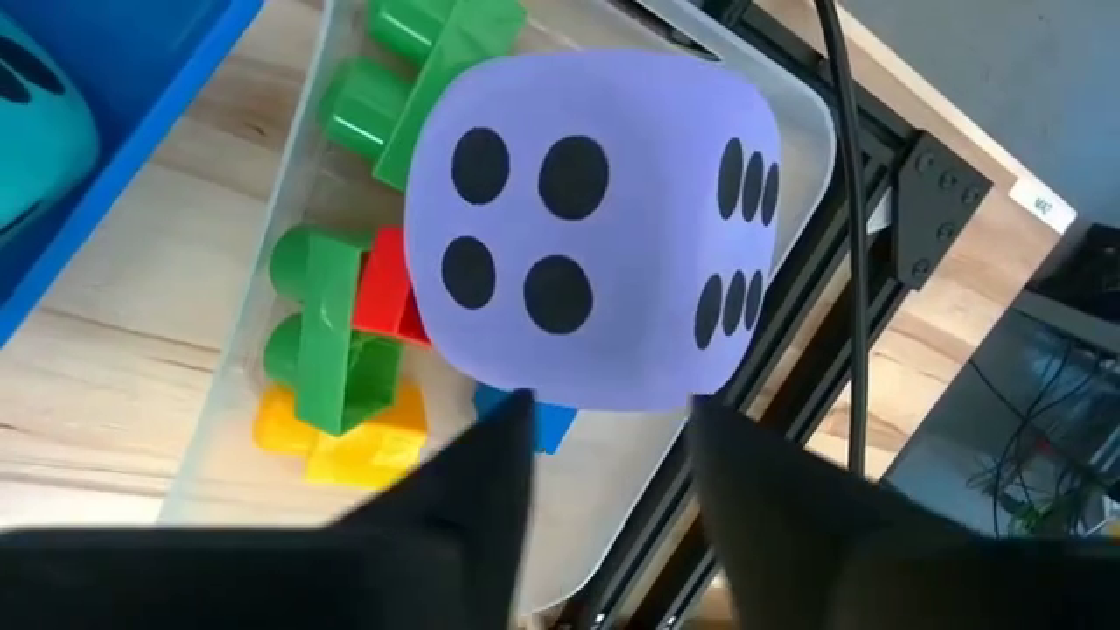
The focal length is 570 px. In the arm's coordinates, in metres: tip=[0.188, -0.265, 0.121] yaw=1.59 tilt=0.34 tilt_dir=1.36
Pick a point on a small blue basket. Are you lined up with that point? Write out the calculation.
Small blue basket: at (137, 49)
Where the gripper would land: (589, 378)
Offset right in the image ~ -0.098 m
Offset up in the image ~ 0.065 m
Image right, in the arm's axes = (cos(yaw), sin(yaw)) = (cos(1.59), sin(1.59)) = (-0.019, 1.000)
Image up, in the arm's axes = (-sin(yaw), cos(yaw)) = (-1.000, -0.019)
Move = offset right * image right + offset up * image up = -0.098 * (-0.019, 1.000) + 0.065 * (-1.000, -0.019) = (-0.063, -0.099) m
Goal = tip + move = (0.188, -0.265) + (-0.063, -0.099) = (0.125, -0.364) m
Length of the move = sqrt((-0.063)**2 + (-0.099)**2) = 0.117 m
Lined up (within 0.02 m)? 0.117 >= 0.02, so no
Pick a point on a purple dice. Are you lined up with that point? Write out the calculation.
Purple dice: at (592, 189)
Where the gripper would land: (589, 378)
Offset right in the image ~ 0.003 m
Offset up in the image ~ 0.038 m
Image right, in the arm's axes = (cos(yaw), sin(yaw)) = (cos(1.59), sin(1.59)) = (-0.019, 1.000)
Image up, in the arm's axes = (-sin(yaw), cos(yaw)) = (-1.000, -0.019)
Move = offset right * image right + offset up * image up = 0.003 * (-0.019, 1.000) + 0.038 * (-1.000, -0.019) = (-0.038, 0.002) m
Goal = tip + move = (0.188, -0.265) + (-0.038, 0.002) = (0.150, -0.263) m
Length of the move = sqrt((-0.038)**2 + 0.002**2) = 0.038 m
Lined up (within 0.02 m)? 0.038 >= 0.02, so no
